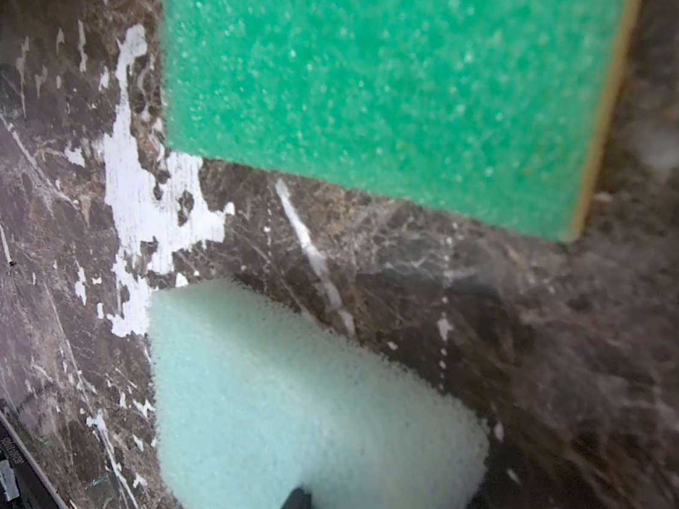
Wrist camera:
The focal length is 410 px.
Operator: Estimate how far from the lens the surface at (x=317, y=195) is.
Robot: approx. 12.2 centimeters
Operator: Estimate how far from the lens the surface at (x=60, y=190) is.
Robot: approx. 24.8 centimeters
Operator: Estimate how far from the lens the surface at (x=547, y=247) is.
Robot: approx. 8.2 centimeters
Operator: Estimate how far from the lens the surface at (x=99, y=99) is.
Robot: approx. 20.2 centimeters
